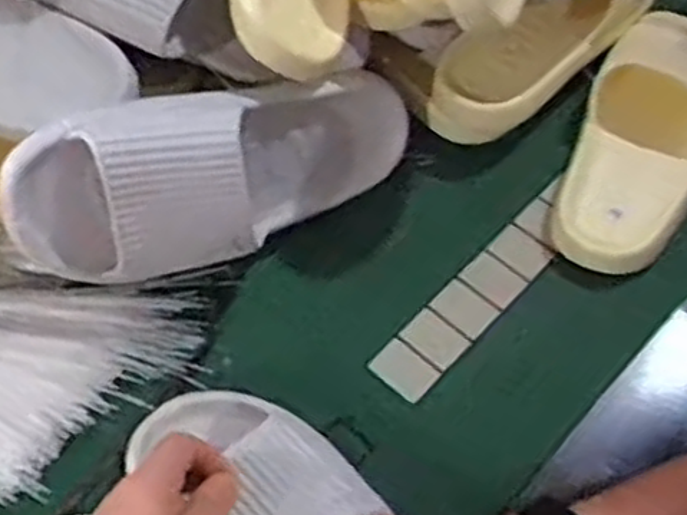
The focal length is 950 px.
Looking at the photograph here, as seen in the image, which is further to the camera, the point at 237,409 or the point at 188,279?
the point at 188,279

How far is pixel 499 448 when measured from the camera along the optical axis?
0.593m

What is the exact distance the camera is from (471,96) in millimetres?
673

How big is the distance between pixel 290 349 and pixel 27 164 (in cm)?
20.7

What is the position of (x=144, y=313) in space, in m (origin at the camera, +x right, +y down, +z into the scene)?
(-0.130, 0.036, 0.615)

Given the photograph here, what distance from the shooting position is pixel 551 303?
2.125ft

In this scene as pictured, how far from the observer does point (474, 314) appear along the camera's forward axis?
25.26 inches

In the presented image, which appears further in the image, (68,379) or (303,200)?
(303,200)

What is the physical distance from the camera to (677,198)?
0.670m

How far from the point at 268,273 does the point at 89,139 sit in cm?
17.0

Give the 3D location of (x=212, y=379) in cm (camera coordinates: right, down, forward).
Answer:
(-8.3, 7.8, 60.4)

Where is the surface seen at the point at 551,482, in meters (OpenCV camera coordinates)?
(0.127, 0.137, 0.580)

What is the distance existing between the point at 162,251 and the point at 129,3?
0.159 metres

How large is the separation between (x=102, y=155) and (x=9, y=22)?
12.8 centimetres

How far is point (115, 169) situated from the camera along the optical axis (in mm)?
539

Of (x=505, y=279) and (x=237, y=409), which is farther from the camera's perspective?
(x=505, y=279)

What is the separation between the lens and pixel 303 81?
611 mm

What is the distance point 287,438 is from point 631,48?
38.4cm

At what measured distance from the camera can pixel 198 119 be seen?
56.0 cm

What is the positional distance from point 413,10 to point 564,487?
31.6 centimetres

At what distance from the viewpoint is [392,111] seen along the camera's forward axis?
0.658 metres
